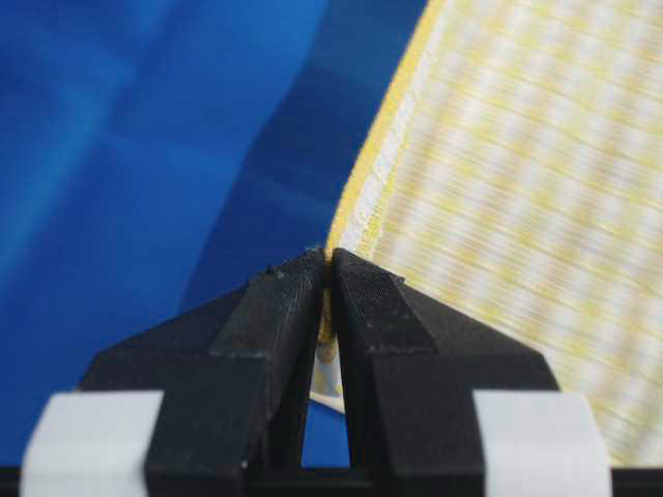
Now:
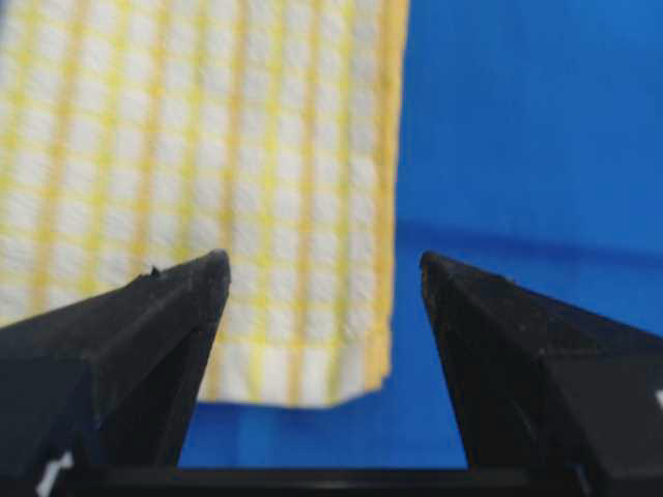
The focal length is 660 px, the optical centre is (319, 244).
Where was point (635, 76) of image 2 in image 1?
out of view
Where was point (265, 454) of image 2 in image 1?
out of view
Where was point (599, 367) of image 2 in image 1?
on the gripper
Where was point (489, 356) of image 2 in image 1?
on the gripper
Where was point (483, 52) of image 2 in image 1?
out of view
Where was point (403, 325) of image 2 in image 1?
out of view
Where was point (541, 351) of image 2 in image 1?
on the gripper
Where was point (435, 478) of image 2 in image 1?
on the gripper
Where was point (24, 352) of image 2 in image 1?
on the gripper
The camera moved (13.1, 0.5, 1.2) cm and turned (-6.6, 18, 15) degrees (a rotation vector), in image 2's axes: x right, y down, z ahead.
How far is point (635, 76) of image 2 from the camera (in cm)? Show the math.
Match in image 1: out of view, so can't triangulate
Estimated depth ~ 27.5 cm
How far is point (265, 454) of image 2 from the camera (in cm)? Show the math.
Match in image 1: out of view, so can't triangulate
Estimated depth ~ 21.0 cm
